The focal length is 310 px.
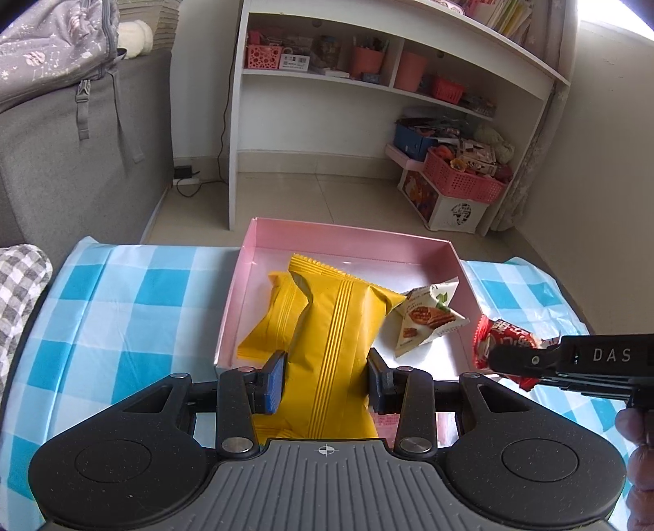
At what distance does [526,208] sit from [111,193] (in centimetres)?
134.4

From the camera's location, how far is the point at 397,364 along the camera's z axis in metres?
0.286

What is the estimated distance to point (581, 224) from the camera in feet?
2.488

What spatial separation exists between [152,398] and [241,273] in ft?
0.747

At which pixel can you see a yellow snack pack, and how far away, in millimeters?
[330, 326], 139 millimeters

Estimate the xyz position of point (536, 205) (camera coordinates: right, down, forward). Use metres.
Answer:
(0.802, -0.298, 0.951)

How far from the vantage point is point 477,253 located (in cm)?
105.5

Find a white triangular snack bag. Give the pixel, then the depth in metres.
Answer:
(429,318), 0.276 metres

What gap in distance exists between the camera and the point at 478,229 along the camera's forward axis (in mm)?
1149

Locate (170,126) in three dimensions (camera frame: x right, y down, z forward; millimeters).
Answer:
(-543, -541, 852)

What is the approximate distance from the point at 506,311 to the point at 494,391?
13.70 inches

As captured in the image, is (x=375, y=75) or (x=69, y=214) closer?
(x=69, y=214)

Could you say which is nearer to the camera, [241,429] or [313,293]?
[241,429]

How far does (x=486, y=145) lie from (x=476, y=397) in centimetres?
111.9

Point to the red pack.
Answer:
(503, 339)

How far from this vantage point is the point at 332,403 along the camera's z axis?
0.121 metres

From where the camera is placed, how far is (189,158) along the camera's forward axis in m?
1.015

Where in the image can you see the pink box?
(348, 233)

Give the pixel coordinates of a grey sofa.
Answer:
(61, 163)

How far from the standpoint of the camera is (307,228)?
0.358m

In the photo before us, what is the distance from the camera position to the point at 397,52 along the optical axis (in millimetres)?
774

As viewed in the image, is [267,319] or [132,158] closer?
[267,319]
